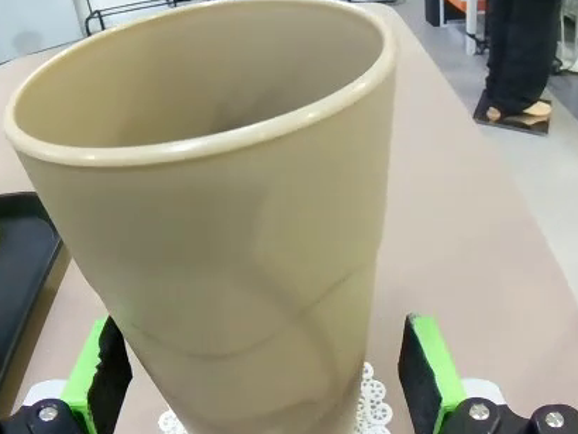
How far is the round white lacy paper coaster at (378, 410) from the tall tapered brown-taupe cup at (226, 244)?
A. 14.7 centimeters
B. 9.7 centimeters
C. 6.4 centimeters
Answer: A
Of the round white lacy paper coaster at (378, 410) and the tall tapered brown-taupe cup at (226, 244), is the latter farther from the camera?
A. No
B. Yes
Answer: A
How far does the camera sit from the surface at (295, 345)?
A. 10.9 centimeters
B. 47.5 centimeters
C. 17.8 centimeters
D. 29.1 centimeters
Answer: A
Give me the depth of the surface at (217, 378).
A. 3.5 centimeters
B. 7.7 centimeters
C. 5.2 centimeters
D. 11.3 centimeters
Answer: D
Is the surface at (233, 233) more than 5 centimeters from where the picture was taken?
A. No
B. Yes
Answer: B
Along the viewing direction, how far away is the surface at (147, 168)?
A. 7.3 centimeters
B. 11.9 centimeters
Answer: A
